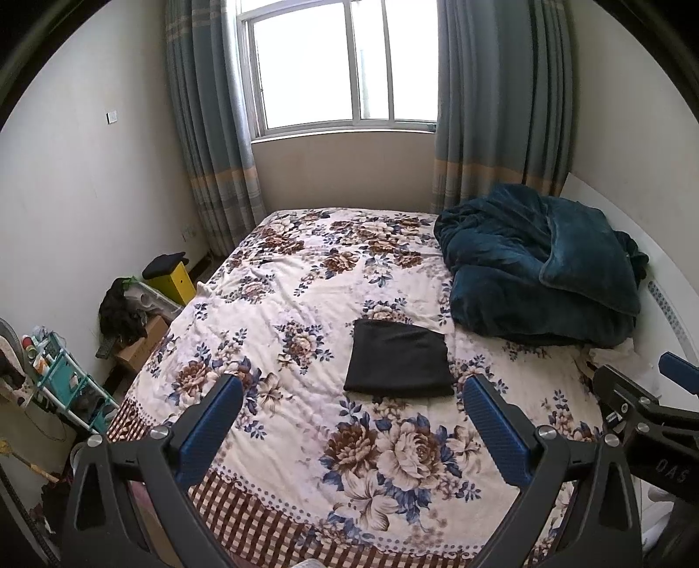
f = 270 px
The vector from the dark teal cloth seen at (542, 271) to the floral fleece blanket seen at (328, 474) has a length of 98.5 cm.
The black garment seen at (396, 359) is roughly 34.3 cm across.
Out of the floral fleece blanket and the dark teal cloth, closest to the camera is the floral fleece blanket.
